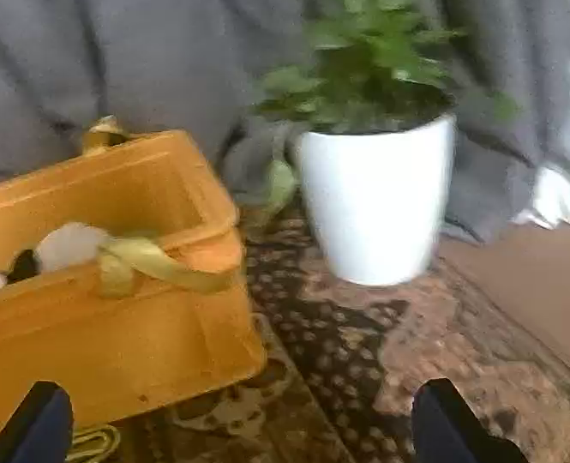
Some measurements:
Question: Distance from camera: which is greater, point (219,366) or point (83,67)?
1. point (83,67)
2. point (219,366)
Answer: 1

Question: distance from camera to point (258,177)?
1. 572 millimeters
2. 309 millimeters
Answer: 1

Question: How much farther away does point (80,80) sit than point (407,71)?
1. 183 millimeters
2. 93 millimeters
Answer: 2

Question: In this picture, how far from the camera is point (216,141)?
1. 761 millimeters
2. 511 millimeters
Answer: 2

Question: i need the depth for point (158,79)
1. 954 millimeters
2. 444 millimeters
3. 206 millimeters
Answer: 2

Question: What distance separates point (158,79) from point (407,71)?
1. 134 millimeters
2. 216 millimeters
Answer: 2

